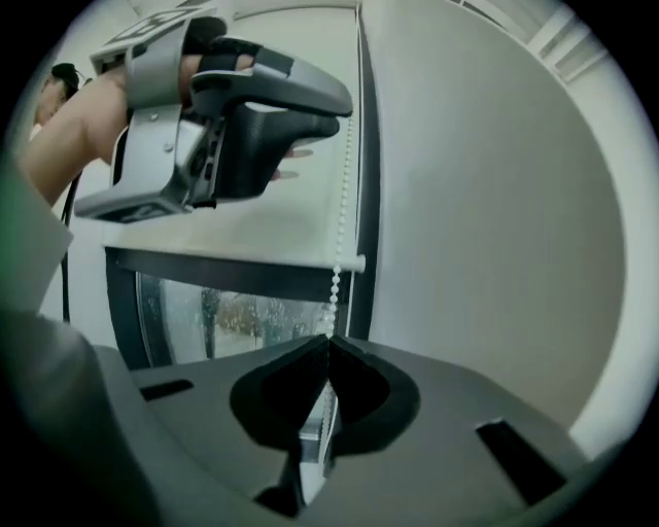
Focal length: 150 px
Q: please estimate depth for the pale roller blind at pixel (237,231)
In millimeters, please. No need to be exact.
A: 192 millimeters
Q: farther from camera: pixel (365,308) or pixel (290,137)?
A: pixel (365,308)
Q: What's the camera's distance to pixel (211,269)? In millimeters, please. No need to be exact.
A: 262 millimeters
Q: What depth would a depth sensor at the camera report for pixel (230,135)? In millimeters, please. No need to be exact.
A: 81 millimeters
